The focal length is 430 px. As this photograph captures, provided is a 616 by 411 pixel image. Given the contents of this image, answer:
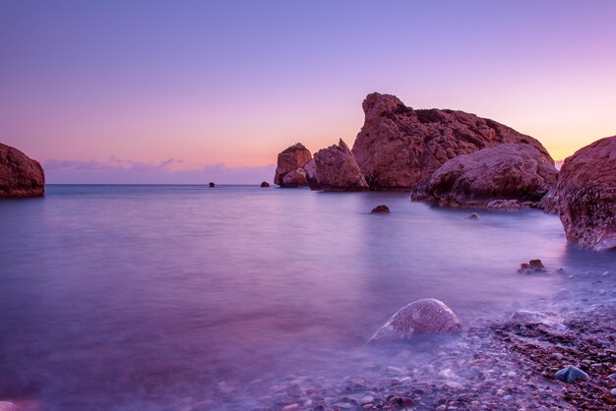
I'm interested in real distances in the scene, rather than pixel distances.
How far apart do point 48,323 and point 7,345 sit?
813 mm

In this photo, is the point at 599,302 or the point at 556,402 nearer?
the point at 556,402

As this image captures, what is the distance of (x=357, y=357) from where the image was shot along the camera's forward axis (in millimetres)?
4355

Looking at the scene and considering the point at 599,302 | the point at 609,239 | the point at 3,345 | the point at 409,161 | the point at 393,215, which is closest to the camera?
the point at 3,345

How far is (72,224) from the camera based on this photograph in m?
21.1

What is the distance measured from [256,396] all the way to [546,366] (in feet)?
8.20

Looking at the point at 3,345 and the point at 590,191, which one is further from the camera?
the point at 590,191

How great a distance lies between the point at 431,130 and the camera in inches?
2997

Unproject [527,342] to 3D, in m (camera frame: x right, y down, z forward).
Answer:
(2.26, 1.41, 4.43)

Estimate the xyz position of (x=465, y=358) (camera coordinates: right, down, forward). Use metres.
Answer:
(1.50, 1.45, 4.09)

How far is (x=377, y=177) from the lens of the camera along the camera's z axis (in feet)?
250

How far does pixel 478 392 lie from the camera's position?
3309 millimetres

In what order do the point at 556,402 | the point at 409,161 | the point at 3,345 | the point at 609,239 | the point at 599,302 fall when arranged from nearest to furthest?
the point at 556,402 → the point at 3,345 → the point at 599,302 → the point at 609,239 → the point at 409,161

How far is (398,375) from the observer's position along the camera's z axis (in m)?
3.79

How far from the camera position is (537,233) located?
16.0 m

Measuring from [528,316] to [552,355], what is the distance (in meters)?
1.45

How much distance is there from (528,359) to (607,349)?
87 centimetres

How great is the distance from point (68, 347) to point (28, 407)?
4.32 feet

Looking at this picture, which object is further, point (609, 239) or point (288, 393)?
point (609, 239)

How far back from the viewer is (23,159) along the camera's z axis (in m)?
44.3

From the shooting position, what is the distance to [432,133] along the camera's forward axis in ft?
247

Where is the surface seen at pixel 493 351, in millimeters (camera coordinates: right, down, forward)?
(1827, 1439, 4242)

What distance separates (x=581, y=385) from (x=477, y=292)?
400cm
